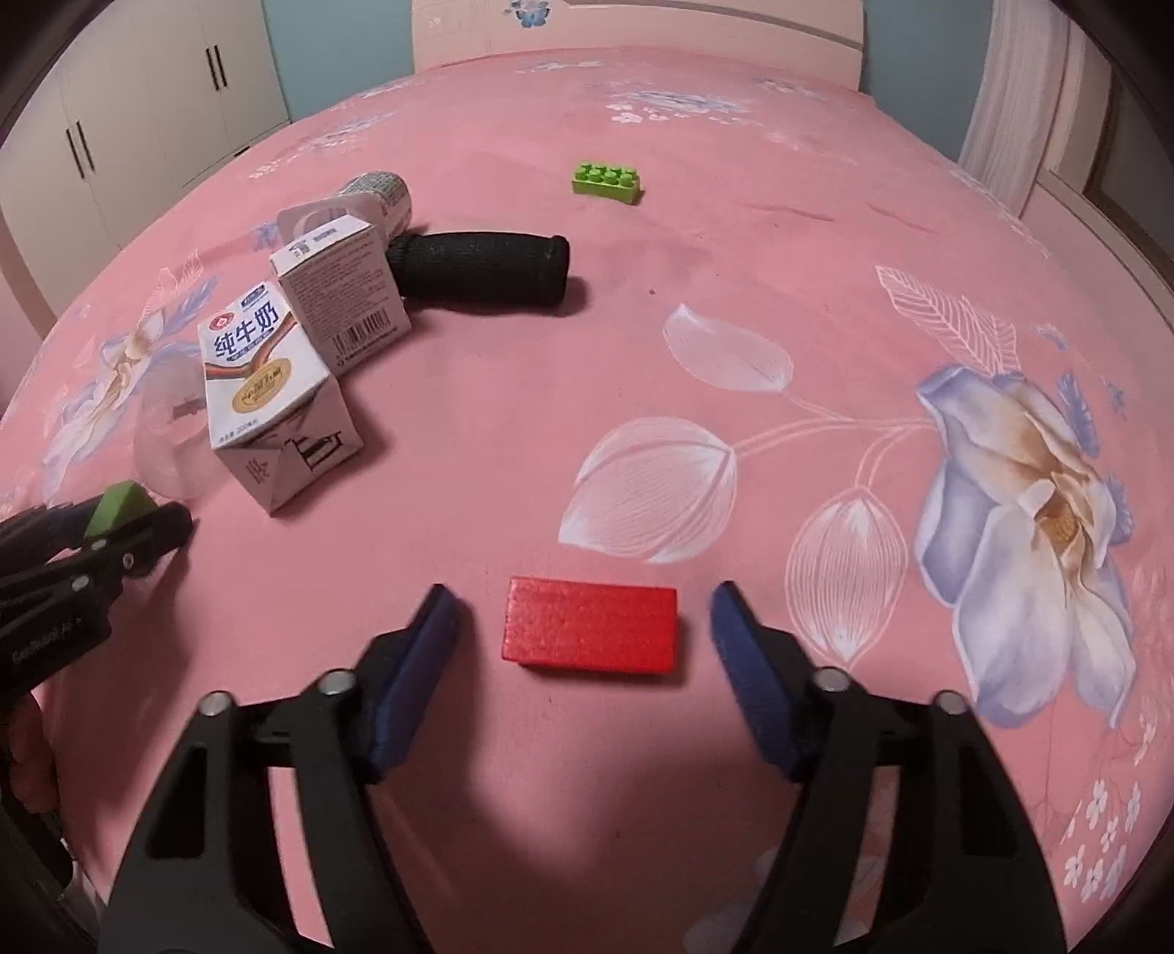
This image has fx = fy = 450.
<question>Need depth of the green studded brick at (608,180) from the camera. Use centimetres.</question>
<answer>24.9 cm</answer>
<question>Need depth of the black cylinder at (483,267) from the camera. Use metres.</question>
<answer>0.176 m</answer>
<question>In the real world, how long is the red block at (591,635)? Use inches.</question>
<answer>1.5 in</answer>
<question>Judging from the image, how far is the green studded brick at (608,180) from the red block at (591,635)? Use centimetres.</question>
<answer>27.9 cm</answer>
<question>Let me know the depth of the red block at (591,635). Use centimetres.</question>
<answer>9.5 cm</answer>
